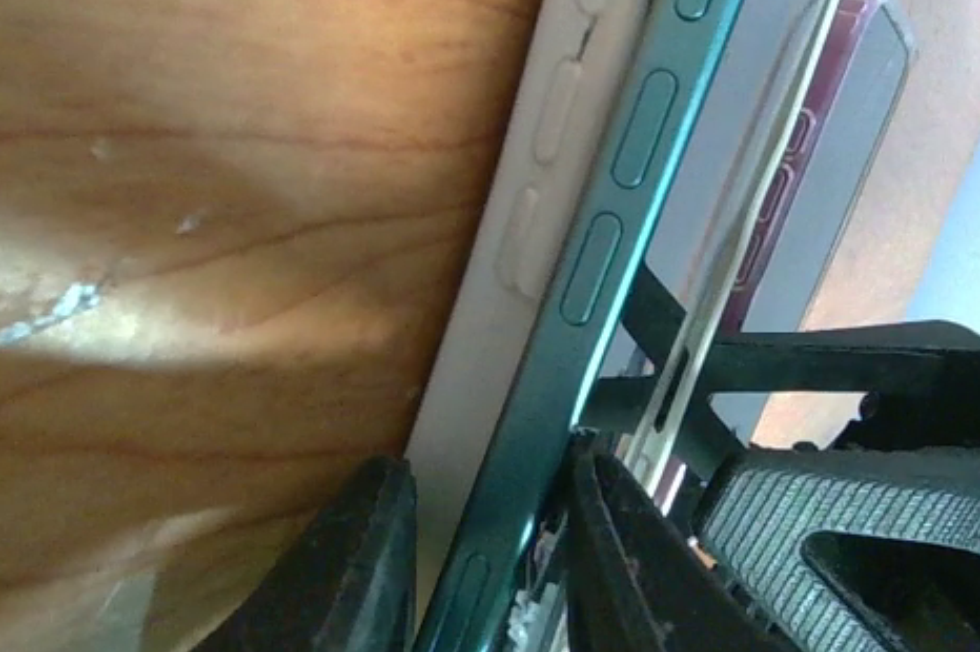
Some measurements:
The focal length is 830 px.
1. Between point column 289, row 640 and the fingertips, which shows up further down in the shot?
point column 289, row 640
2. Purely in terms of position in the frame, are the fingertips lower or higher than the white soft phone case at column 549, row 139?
lower
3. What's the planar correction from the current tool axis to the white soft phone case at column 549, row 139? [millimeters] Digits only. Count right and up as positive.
(6, 41)
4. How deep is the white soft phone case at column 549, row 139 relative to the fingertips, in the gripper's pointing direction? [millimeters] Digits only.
11
